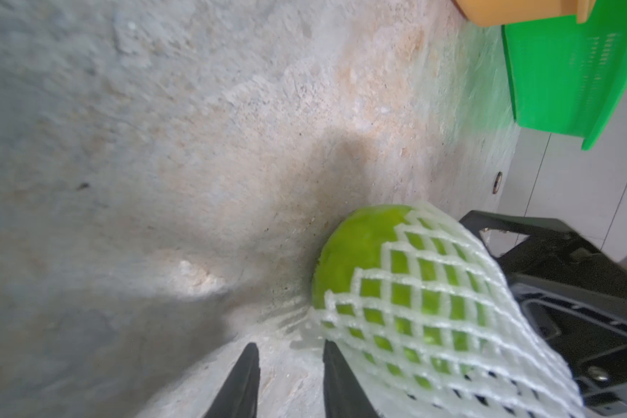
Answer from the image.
Q: alignment move for the green basket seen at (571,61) in centimeters?
A: Right by 28.0 centimetres; up by 10.5 centimetres.
Q: Give the depth of the green basket relative to the camera. (in centimeters)
A: About 24.3 centimetres.
